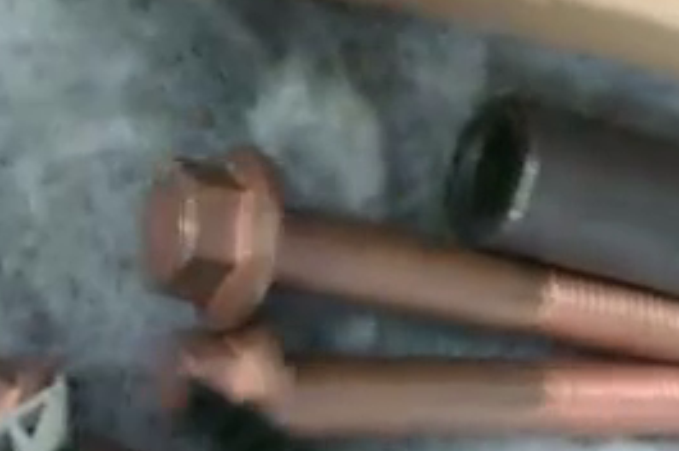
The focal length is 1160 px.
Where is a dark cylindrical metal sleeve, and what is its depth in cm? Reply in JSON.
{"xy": [564, 188], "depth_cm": 12.3}
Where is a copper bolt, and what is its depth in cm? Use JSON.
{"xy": [324, 398], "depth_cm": 12.7}
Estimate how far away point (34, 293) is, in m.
0.128
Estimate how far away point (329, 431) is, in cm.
13.0
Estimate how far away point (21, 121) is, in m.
0.124
